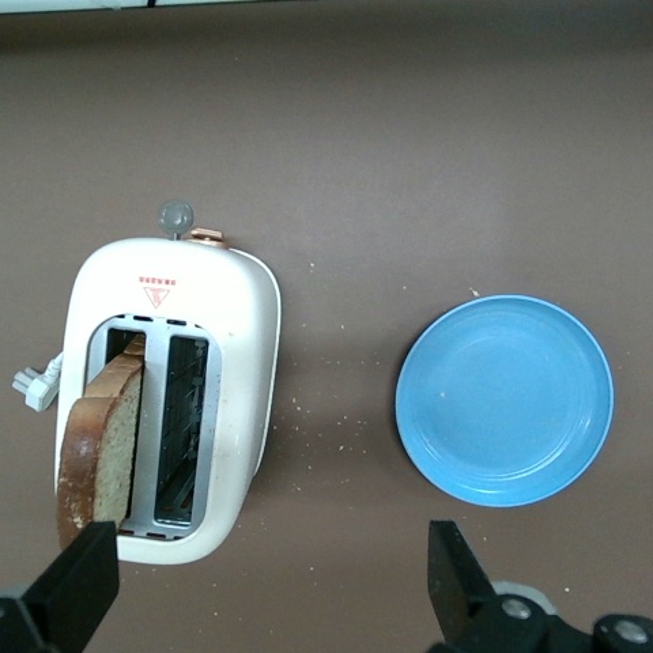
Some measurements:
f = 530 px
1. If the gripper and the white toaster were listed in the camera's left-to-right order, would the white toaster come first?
yes
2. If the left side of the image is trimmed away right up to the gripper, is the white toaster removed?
yes
